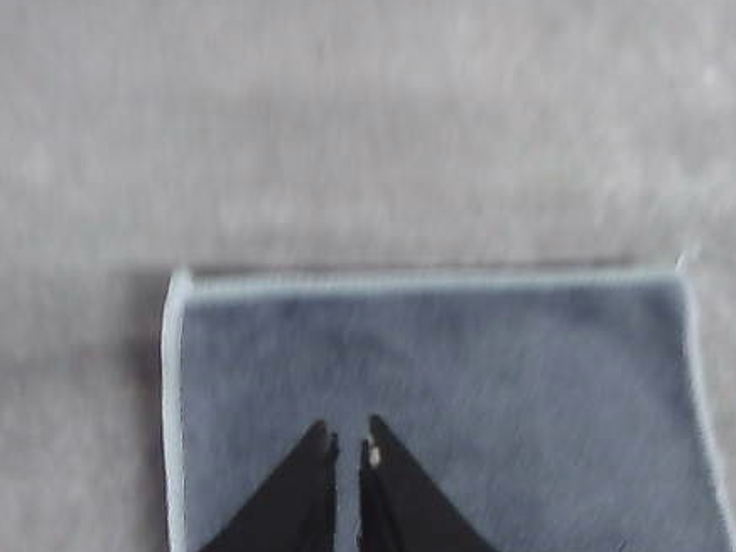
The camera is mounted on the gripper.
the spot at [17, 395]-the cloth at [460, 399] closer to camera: The spot at [17, 395]
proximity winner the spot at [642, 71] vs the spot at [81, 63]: The spot at [81, 63]
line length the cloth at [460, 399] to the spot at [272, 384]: 0.079 metres
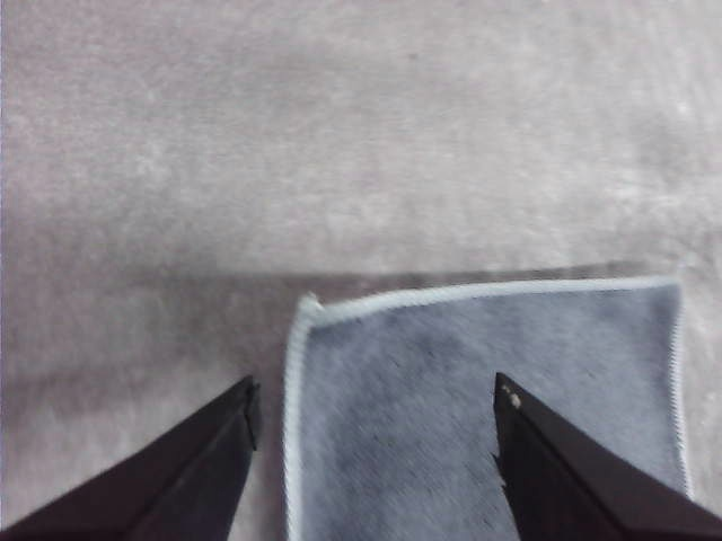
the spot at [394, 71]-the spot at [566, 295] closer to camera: The spot at [394, 71]
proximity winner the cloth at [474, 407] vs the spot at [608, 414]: The cloth at [474, 407]
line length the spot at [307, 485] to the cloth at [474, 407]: 0.081 metres
